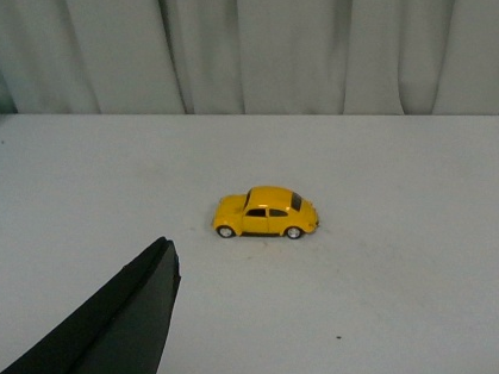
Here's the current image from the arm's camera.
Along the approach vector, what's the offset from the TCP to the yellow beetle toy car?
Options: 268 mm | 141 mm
268 mm

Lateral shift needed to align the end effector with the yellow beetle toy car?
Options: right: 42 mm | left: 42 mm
left: 42 mm

